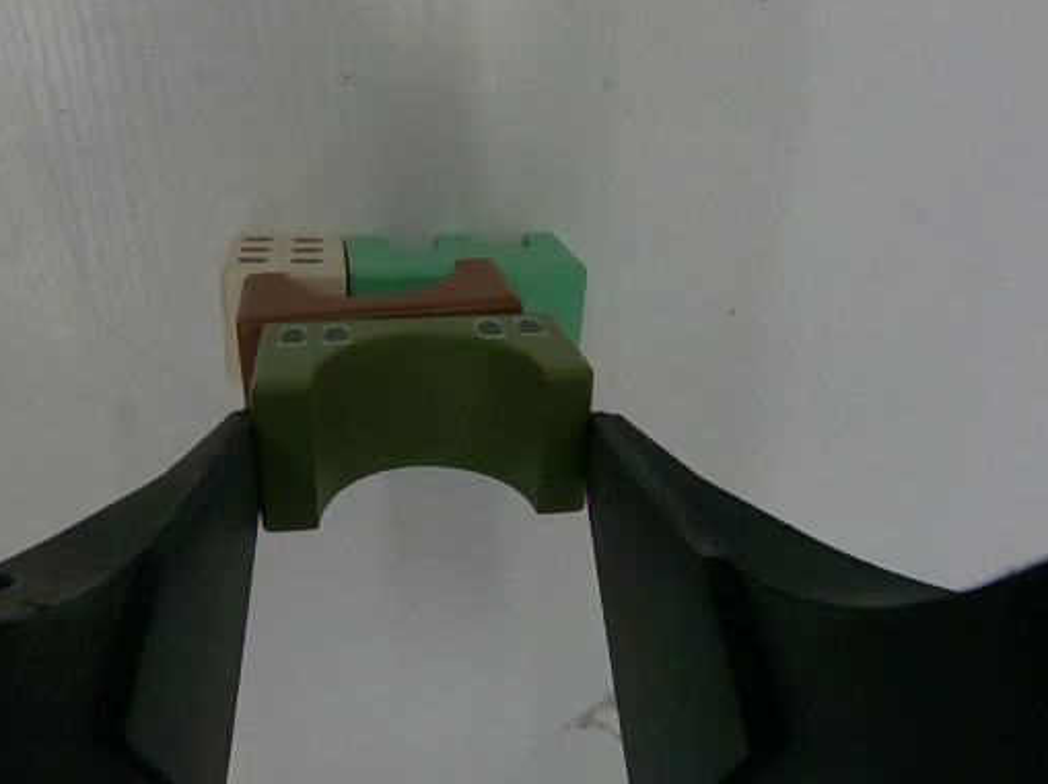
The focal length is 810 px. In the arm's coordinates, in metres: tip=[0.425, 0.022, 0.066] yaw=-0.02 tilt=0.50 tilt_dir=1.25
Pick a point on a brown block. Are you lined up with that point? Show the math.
Brown block: pixel (474, 289)
Where the gripper would land: (429, 393)
Error right in the picture ≈ 0.014 m
Error up in the picture ≈ 0.009 m
Picture right, in the arm's axes = (cos(yaw), sin(yaw)) = (cos(-0.02), sin(-0.02)) = (1.000, -0.020)
Picture up, in the arm's axes = (-sin(yaw), cos(yaw)) = (0.020, 1.000)
Move = error right × picture right + error up × picture up = 0.014 × (1.000, -0.020) + 0.009 × (0.020, 1.000) = (0.014, 0.009) m
New position = tip + move = (0.425, 0.022) + (0.014, 0.009) = (0.439, 0.031) m
Distance to move = √(0.014² + 0.009²) = 0.017 m
Lined up (within 0.02 m)? 0.017 < 0.02, so yes
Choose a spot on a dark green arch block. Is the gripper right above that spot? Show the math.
Dark green arch block: pixel (355, 402)
Where the gripper would land: (429, 393)
Error right in the picture ≈ -0.014 m
Error up in the picture ≈ 0.000 m
Picture right, in the arm's axes = (cos(yaw), sin(yaw)) = (cos(-0.02), sin(-0.02)) = (1.000, -0.020)
Picture up, in the arm's axes = (-sin(yaw), cos(yaw)) = (0.020, 1.000)
Move = error right × picture right + error up × picture up = -0.014 × (1.000, -0.020) + 0.000 × (0.020, 1.000) = (-0.014, 0.000) m
New position = tip + move = (0.425, 0.022) + (-0.014, 0.000) = (0.411, 0.022) m
Distance to move = √((-0.014)² + 0.000²) = 0.014 m
Lined up (within 0.02 m)? 0.014 < 0.02, so yes
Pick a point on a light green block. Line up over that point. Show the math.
Light green block: pixel (538, 264)
Where the gripper would land: (429, 393)
Error right in the picture ≈ 0.036 m
Error up in the picture ≈ 0.005 m
Picture right, in the arm's axes = (cos(yaw), sin(yaw)) = (cos(-0.02), sin(-0.02)) = (1.000, -0.020)
Picture up, in the arm's axes = (-sin(yaw), cos(yaw)) = (0.020, 1.000)
Move = error right × picture right + error up × picture up = 0.036 × (1.000, -0.020) + 0.005 × (0.020, 1.000) = (0.036, 0.004) m
New position = tip + move = (0.425, 0.022) + (0.036, 0.004) = (0.461, 0.026) m
Distance to move = √(0.036² + 0.004²) = 0.036 m
Lined up before the move (within 0.02 m)? 0.036 ≥ 0.02, so no
